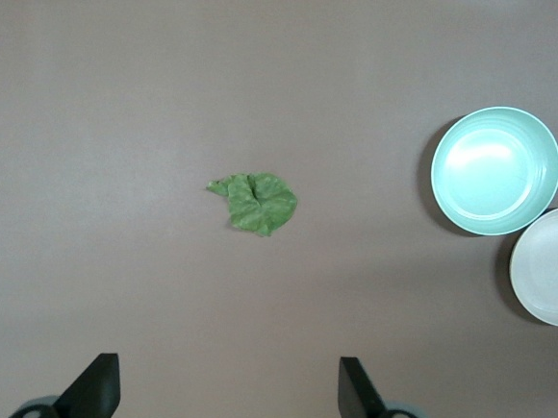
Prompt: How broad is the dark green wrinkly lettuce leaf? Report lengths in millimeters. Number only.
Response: 102

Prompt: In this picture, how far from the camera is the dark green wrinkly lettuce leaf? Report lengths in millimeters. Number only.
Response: 606

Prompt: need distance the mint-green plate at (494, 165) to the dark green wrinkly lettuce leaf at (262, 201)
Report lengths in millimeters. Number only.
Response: 378

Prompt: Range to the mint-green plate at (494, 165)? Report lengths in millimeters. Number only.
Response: 593

